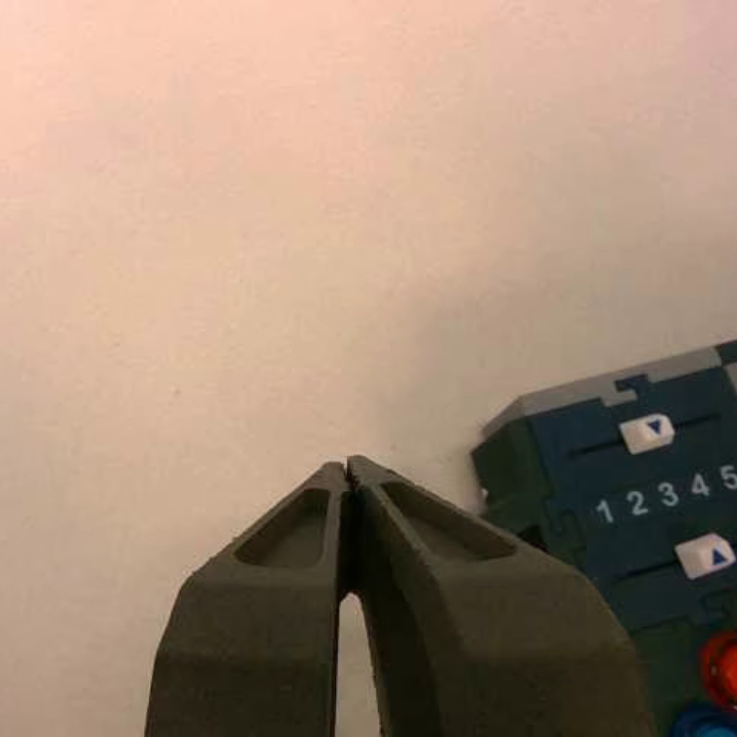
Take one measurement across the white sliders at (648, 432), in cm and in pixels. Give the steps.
Actual size ≈ 2.2 cm
Edge pixels: (622, 440), (672, 426)
Apparent size = √((672 − 622)² + (440 − 426)²) = 52 px
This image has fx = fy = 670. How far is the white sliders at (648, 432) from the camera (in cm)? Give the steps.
Depth = focal length × actual size / apparent size = 670 × 2.2 / 52 = 28.3 cm
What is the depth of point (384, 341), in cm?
40.9
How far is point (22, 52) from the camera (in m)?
0.482
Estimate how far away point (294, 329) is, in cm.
41.3
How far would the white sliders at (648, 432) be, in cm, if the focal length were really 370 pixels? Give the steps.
Depth = focal length × actual size / apparent size = 370 × 2.2 / 52 = 15.7 cm
